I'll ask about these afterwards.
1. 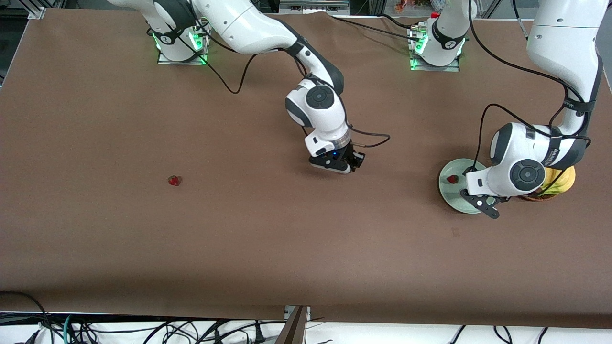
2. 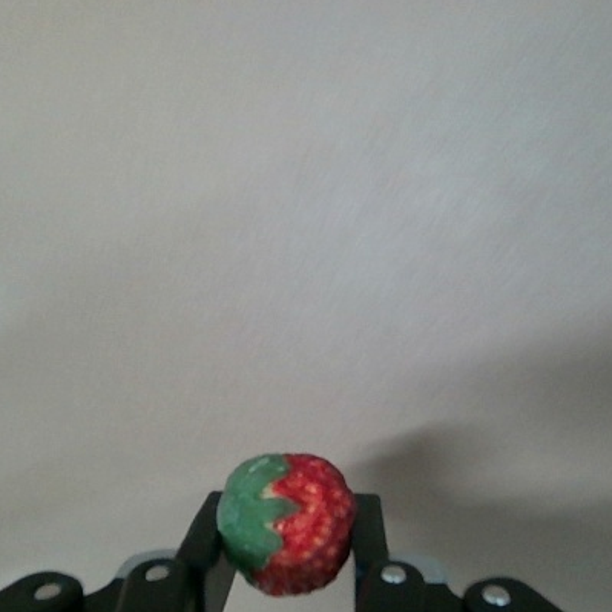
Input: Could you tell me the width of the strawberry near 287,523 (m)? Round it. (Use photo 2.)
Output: 0.03m
